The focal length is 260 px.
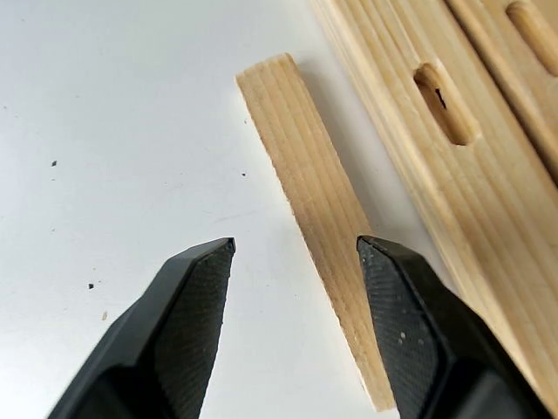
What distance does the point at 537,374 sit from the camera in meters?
0.089

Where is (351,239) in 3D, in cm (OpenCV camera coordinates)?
(2.6, 0.5, 10.8)

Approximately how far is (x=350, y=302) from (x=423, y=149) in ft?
0.212

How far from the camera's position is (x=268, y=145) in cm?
11.5

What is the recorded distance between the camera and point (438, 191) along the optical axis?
0.098 m

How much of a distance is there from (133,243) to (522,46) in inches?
6.78

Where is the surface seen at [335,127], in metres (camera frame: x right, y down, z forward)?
(0.022, -0.045, 0.122)

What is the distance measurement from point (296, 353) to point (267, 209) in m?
0.061

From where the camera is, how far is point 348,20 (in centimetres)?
10.8

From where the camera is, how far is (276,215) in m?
0.116

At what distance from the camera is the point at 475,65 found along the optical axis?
0.099 metres

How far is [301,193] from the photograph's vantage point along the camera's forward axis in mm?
111

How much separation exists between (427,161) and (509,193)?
0.099ft

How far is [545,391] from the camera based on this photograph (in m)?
0.089

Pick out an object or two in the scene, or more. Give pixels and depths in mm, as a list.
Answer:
- crossbar (315, 201): 111 mm
